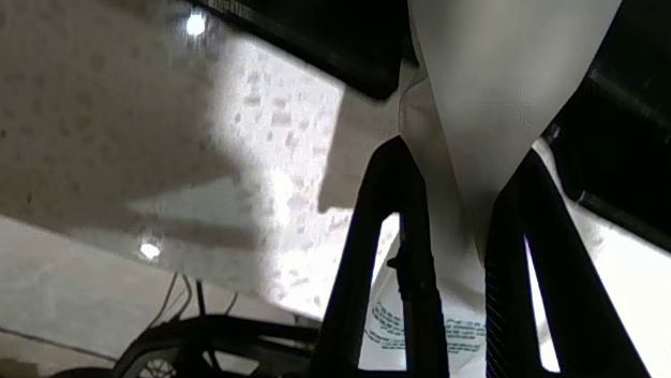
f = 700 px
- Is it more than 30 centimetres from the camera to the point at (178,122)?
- no
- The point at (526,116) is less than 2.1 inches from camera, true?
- no
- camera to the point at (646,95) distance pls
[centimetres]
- I'd estimate 17.2 centimetres.
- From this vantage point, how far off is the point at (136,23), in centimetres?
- That's 15.2 centimetres.
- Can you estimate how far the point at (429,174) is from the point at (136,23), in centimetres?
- Somewhere around 7.4 centimetres.
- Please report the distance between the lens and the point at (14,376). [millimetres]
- Somewhere near 1668 millimetres.
